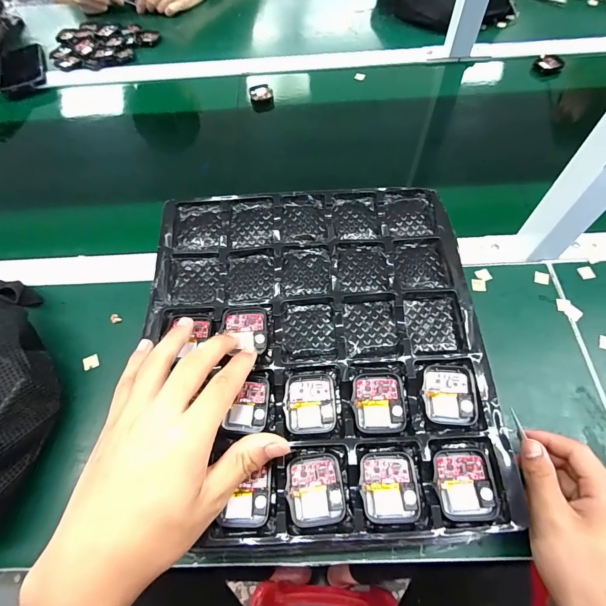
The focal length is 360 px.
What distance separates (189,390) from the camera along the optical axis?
23.5 centimetres

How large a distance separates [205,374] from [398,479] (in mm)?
149

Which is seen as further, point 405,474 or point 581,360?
point 581,360

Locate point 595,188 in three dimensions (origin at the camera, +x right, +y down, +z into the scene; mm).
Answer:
(277, -108, 345)

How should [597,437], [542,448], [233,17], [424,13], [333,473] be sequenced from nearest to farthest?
1. [333,473]
2. [542,448]
3. [597,437]
4. [424,13]
5. [233,17]

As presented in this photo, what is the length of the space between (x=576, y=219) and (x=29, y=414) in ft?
1.928

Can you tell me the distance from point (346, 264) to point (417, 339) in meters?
0.089

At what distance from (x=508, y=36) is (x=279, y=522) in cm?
92.1

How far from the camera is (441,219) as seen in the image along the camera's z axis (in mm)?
332

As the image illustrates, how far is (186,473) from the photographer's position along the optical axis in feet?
0.679

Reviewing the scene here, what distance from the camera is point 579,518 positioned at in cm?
26.8

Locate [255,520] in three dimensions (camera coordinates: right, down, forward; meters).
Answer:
(-0.031, 0.145, 0.242)

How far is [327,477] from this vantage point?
251mm

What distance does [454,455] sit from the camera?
249 millimetres

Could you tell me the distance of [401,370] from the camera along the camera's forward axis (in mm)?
280

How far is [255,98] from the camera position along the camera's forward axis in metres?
0.638

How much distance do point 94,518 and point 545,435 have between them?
1.133 ft

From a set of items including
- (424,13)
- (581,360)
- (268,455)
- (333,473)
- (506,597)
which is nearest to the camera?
(268,455)

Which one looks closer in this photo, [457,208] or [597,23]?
[457,208]

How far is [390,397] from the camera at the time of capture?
0.886 feet

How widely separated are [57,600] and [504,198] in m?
0.605

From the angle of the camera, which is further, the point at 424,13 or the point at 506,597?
the point at 424,13

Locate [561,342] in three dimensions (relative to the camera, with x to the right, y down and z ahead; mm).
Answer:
(286, 43, 403)
